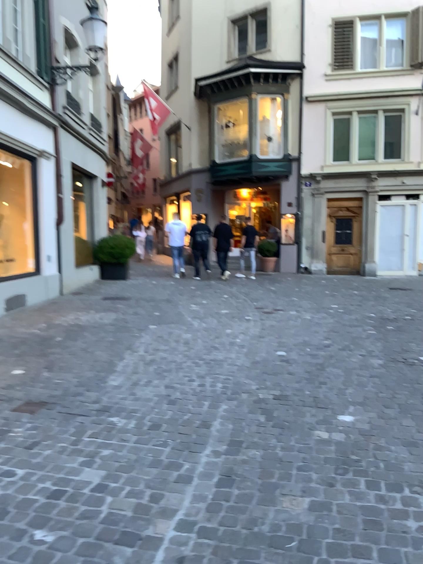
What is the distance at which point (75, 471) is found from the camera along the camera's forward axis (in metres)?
2.41

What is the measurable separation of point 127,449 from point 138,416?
46 centimetres

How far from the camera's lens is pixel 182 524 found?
2.01 m

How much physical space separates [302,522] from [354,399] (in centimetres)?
154

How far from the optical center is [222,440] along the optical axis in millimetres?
2771

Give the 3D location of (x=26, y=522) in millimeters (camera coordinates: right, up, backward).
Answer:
(-783, -1047, -1996)

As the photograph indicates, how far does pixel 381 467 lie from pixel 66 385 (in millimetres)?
2359

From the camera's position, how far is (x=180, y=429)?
115 inches

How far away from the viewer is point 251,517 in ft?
6.71

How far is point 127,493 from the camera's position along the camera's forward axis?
222 centimetres

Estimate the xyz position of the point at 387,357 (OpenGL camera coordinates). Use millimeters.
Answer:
(1677, -768, -4445)

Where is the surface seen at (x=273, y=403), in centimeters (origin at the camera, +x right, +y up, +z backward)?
(44, -91, -334)

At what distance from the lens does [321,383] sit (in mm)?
3740

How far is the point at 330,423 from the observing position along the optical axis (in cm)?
297

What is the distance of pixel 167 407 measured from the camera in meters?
3.27
